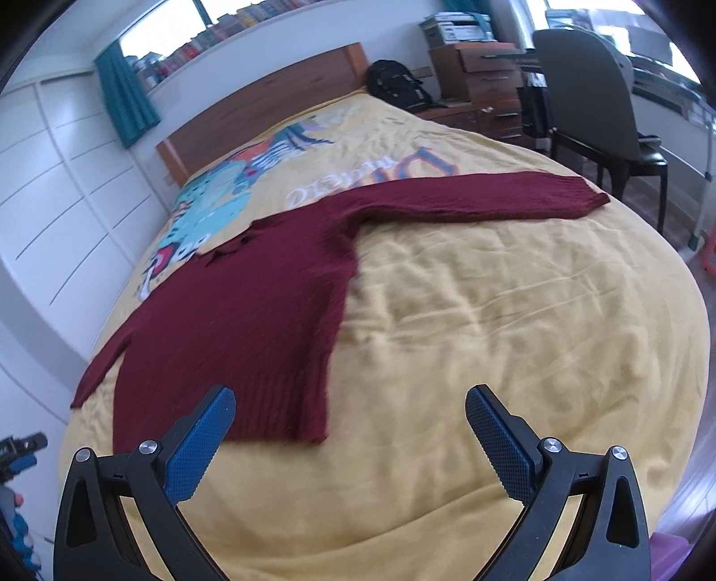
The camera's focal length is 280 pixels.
<question>The point at (358, 471) is how far from the camera, in inches? A rough figure will do. Don't use digits.</question>
<answer>eight inches</answer>
<question>Where in the image can you see a black backpack?</question>
<answer>(398, 90)</answer>
<question>How much distance lies between the point at (287, 155) and the point at (427, 170), point to point, in inches? A rough figure will do. Don't use digits.</question>
<answer>thirty-two inches</answer>
<question>Find the real distance, not the image one, between the wooden headboard at (268, 111) and the point at (482, 508). Answer in inches. A rough figure will do. Don't use digits.</question>
<answer>seventy-eight inches</answer>
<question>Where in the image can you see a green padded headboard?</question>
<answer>not found</answer>
